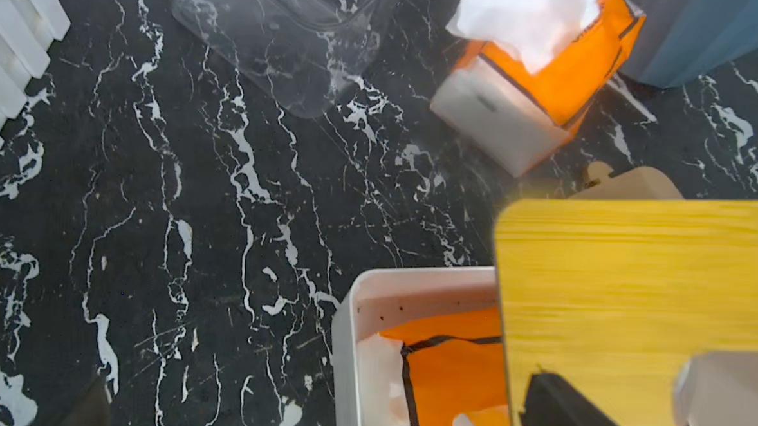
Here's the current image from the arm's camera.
Along the line the hand is pointing, how far ahead of the fingertips does the tissue box @ <515, 111> lie? Estimated 22.3 cm.
For the tissue box @ <515, 111>, what's the left/right correction for the gripper? Close to 13.6 cm right.
